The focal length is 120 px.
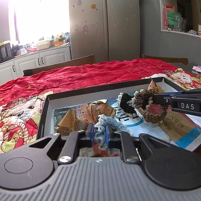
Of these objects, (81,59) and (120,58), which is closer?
(81,59)

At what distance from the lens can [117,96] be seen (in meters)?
0.28

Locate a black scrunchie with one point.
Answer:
(126, 104)

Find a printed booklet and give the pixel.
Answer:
(176,128)

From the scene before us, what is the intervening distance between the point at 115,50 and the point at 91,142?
4.647 ft

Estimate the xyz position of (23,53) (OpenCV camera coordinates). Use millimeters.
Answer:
(-1178, -720, 1370)

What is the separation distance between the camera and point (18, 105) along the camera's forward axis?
0.27m

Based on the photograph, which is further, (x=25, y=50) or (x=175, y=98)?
(x=25, y=50)

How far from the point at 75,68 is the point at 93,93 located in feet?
0.84

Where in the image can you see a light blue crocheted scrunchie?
(103, 123)

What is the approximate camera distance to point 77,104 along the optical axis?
25.4 cm

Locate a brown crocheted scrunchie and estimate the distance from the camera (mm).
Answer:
(150, 106), 216 mm

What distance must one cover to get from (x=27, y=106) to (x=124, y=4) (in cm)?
153.1

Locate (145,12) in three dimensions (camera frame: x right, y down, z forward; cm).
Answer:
(60.9, -117.4, 112.8)

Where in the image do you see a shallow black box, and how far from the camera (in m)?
[94, 91], 0.261 m

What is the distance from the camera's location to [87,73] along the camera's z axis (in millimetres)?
420

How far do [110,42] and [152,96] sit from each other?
4.187 ft

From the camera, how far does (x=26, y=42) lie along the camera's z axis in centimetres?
153.5

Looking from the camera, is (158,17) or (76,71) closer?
(76,71)

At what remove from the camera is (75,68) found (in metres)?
0.47

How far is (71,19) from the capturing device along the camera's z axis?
1019 mm

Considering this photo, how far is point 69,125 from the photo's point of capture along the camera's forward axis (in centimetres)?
15.5
